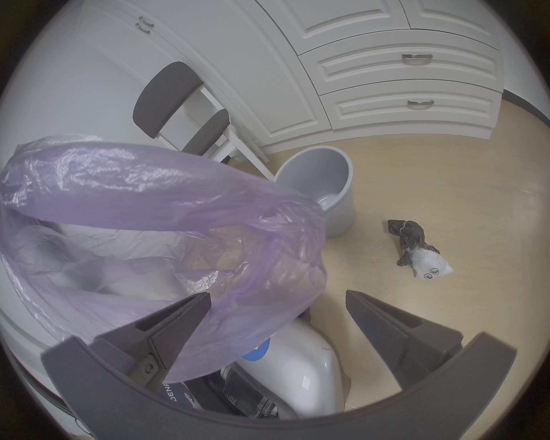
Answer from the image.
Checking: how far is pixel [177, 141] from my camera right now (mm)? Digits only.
773

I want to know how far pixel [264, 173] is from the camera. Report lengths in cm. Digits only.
57.0

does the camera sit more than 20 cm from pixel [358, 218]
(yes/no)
yes

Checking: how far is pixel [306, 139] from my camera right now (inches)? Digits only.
29.4

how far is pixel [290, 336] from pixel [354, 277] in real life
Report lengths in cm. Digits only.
29.2

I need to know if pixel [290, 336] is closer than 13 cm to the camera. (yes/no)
no

